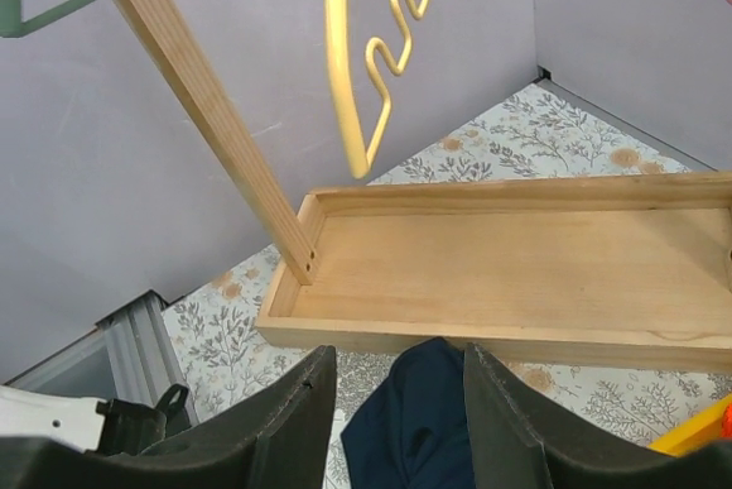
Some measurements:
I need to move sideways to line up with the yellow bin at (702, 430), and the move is twenty-five centimetres to the right.
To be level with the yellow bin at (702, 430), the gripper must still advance ten centimetres.
